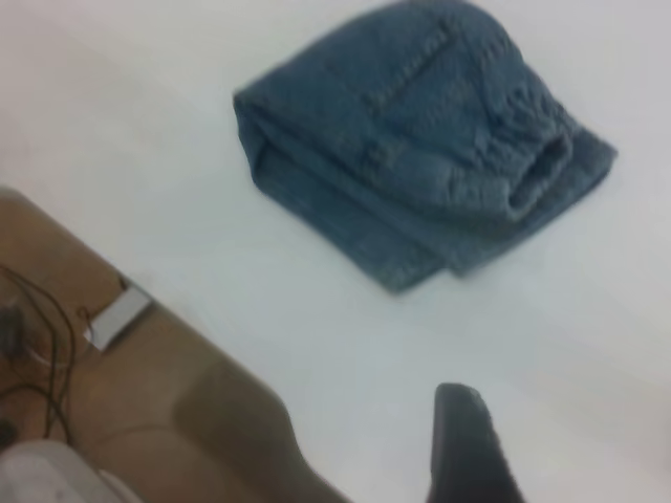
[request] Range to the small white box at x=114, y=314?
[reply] 50.6 cm
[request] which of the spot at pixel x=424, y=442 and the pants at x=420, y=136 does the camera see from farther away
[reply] the pants at x=420, y=136
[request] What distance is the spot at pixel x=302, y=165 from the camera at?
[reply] 55.1 cm
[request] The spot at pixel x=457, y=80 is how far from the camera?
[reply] 56.6 cm
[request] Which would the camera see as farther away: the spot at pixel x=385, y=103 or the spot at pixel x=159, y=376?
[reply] the spot at pixel x=385, y=103
